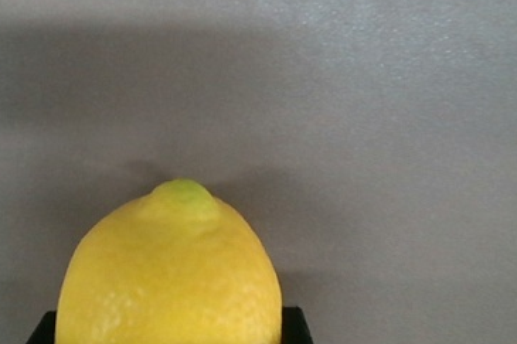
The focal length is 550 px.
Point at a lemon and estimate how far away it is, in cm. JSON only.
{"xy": [169, 330], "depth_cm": 12.7}
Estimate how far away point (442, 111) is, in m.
0.17
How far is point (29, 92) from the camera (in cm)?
16.8
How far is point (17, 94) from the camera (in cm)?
16.8
